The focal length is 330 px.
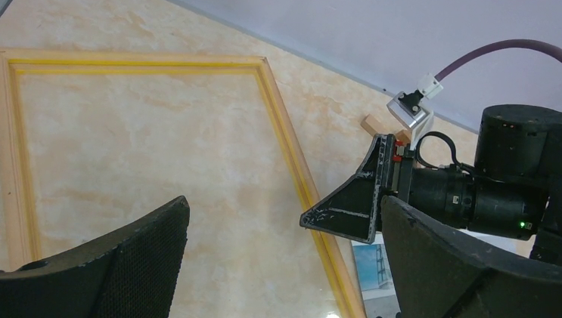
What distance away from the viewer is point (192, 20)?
507 millimetres

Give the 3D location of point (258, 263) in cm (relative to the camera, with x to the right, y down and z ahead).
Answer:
(-2.7, 12.6, 39.4)

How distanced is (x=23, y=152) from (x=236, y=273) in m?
0.26

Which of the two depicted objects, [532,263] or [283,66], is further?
[283,66]

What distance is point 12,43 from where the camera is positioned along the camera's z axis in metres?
0.37

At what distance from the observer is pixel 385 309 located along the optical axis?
44.1 cm

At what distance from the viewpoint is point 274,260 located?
40.3cm

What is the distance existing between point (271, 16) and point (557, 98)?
616 mm

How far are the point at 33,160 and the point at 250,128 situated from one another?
0.837 ft

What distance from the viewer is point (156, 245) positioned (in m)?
0.11

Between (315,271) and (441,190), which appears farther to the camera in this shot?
(315,271)

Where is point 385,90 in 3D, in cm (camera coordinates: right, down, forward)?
(21.2, -14.0, 66.2)

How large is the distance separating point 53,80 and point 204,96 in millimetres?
176

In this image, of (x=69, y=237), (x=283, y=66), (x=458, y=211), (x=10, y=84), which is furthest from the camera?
(x=283, y=66)

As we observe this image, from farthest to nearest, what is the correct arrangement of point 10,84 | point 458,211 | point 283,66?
1. point 283,66
2. point 10,84
3. point 458,211

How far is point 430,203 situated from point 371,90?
1.265ft

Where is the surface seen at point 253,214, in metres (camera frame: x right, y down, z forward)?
(-0.035, 0.071, 0.418)

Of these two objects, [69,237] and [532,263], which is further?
[69,237]

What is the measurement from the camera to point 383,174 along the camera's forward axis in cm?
29.5

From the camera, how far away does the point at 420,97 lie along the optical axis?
13.25 inches

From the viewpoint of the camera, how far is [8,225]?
0.992 ft

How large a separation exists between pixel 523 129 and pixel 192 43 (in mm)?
427

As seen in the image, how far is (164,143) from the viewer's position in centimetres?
40.5
